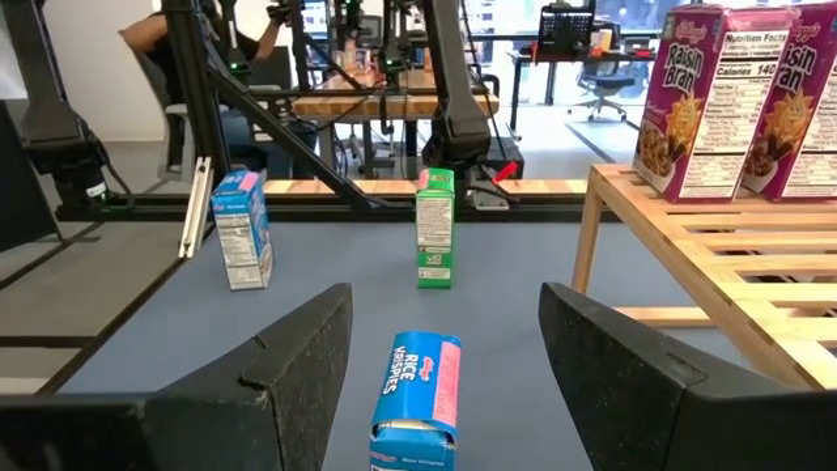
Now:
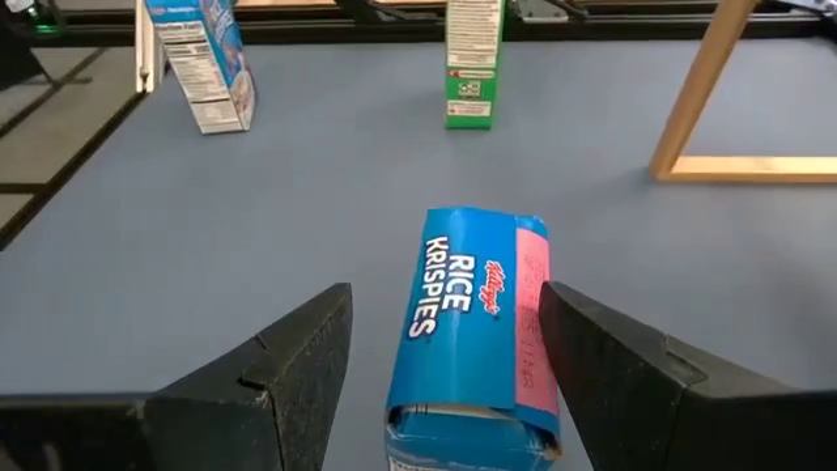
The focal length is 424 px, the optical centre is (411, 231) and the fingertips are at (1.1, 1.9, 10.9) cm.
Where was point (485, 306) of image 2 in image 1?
[422, 378]
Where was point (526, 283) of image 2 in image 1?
[444, 368]
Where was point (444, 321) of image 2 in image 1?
[401, 384]
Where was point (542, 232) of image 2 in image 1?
[458, 344]
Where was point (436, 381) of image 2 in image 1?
[396, 409]
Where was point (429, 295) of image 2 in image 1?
[394, 374]
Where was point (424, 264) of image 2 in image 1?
[392, 360]
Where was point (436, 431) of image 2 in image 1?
[395, 436]
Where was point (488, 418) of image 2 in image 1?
[421, 429]
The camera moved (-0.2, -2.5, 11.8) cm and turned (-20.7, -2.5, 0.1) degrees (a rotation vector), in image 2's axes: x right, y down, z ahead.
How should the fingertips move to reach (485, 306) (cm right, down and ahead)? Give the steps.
In image 1: (422, 378)
Lens distortion: small
Without the rotation = (422, 378) rotated by (20.7, 2.5, -0.1) degrees = (440, 219)
Disparity in y = 219 - 306 = -87 px
Pixels from centre = 219 - 231 = -12 px
Depth = (focal length · move down - pixels from centre · move ahead) / disparity = (424 · (-2.5) - (-12) · 11.8) / (-87) = (-1060 - (-141.6)) / (-87) = -918.4 / (-87) = 10.6 cm
Right of the camera = (x - centre x) · depth / focal length = (485 - 411) · 10.6 / 424 = 1.8 cm
Down from the camera = (y - centre y) · depth / focal length = (306 - 231) · 10.6 / 424 = 1.9 cm
From the fingertips = (right, down, depth) - fingertips = (1.8, 1.9, 10.6) - (1.1, 1.9, 10.9) = (0.7, 0.0, -0.3) cm
Between the fingers? yes
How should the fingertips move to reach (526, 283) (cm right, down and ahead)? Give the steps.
In image 1: (444, 368)
Lens distortion: small
Without the rotation = (444, 368) rotated by (20.7, 2.5, -0.1) degrees = (461, 210)
Disparity in y = 210 - 283 = -73 px
Pixels from centre = 210 - 231 = -21 px
Depth = (focal length · move down - pixels from centre · move ahead) / disparity = (424 · (-2.5) - (-21) · 11.8) / (-73) = (-1060 - (-247.8)) / (-73) = -812.2 / (-73) = 11.1 cm
Right of the camera = (x - centre x) · depth / focal length = (526 - 411) · 11.1 / 424 = 3.0 cm
Down from the camera = (y - centre y) · depth / focal length = (283 - 231) · 11.1 / 424 = 1.4 cm
From the fingertips = (right, down, depth) - fingertips = (3.0, 1.4, 11.1) - (1.1, 1.9, 10.9) = (1.9, -0.5, 0.2) cm
Between the fingers? yes
